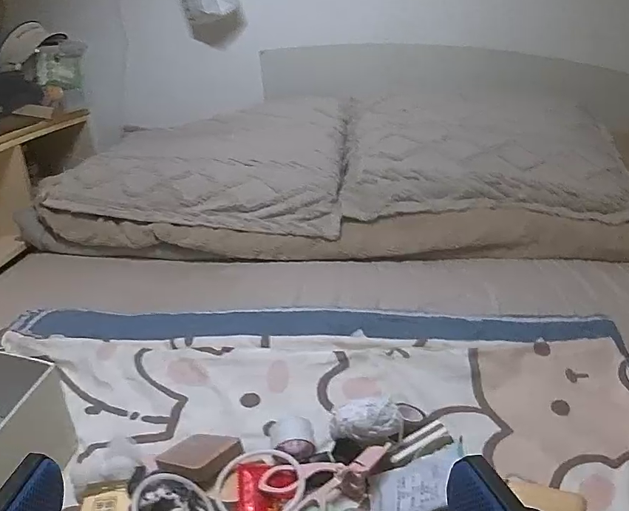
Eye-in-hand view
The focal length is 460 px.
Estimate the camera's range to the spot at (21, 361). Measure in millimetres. The camera is 407 mm from the spot at (21, 361).
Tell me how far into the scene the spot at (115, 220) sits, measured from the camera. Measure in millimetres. The camera is 924 mm from the spot at (115, 220).
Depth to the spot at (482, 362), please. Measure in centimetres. The camera is 50.0 cm from the spot at (482, 362).
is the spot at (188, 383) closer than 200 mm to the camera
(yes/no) No.
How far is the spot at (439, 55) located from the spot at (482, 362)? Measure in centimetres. Roughly 88.2 cm.
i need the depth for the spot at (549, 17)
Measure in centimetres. Somewhere near 99.9 cm.
